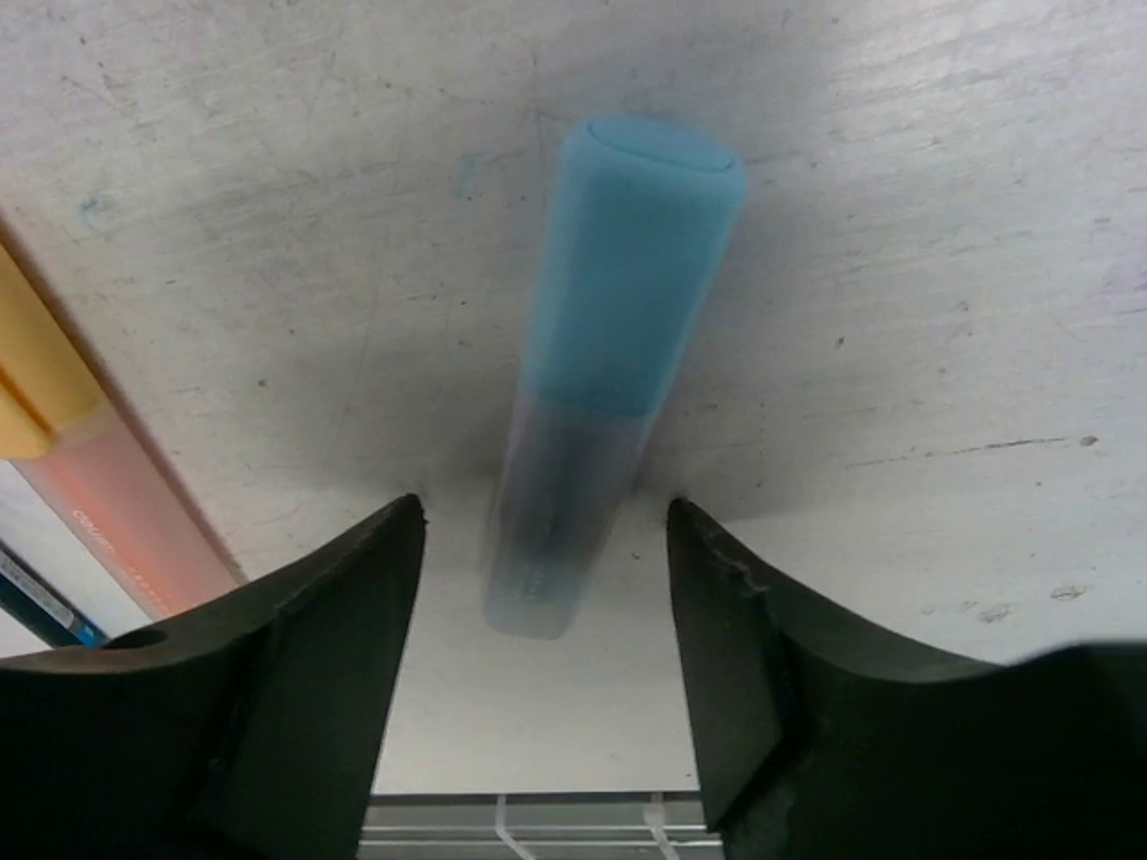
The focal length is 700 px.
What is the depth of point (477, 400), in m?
0.133
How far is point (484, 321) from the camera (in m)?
0.121
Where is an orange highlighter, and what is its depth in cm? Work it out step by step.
Pixel: (65, 438)
Endpoints: (27, 480), (120, 415)
Size in the image = √((120 − 27)² + (480 − 415)²) = 113 px
Actual size ≈ 2.3 cm
Depth = focal length × actual size / size in the image = 700 × 2.3 / 113 = 14.2 cm
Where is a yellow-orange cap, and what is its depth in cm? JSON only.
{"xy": [49, 393], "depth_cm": 12.4}
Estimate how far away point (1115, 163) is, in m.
0.094
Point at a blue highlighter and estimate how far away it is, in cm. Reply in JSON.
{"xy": [651, 196], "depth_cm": 8.5}
